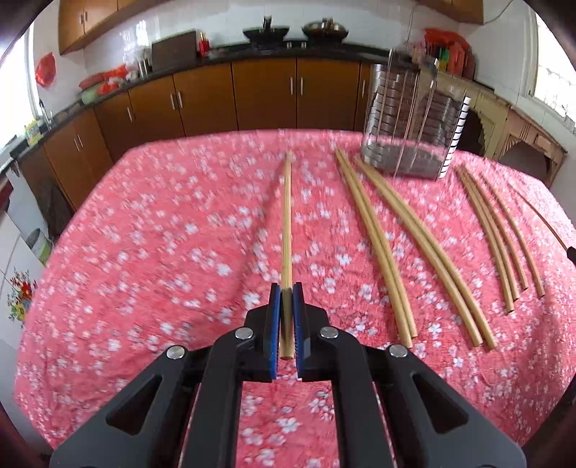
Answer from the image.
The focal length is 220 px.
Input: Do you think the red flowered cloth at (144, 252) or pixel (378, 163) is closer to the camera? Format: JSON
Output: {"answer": "red flowered cloth at (144, 252)"}
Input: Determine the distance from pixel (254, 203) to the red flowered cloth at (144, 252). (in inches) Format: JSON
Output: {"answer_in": 4.8}
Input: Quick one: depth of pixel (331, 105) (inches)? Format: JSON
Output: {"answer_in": 46.7}
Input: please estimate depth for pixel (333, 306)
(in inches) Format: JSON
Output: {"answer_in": 5.9}
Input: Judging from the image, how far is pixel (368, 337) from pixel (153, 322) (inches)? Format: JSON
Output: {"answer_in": 6.2}
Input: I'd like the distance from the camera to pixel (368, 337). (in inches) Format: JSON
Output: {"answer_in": 5.2}
